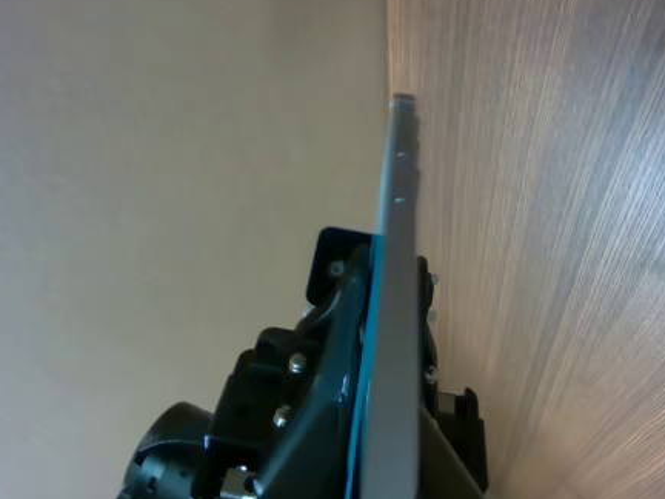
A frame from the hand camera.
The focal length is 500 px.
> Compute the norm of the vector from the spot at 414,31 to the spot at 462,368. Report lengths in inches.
17.6 in.
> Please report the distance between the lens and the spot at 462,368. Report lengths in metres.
0.670 m.
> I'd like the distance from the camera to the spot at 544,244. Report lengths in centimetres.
39.4 cm.
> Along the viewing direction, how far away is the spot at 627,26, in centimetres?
24.7 cm.
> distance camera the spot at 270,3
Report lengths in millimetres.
370 mm.
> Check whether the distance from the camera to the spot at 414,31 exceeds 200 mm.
Yes.
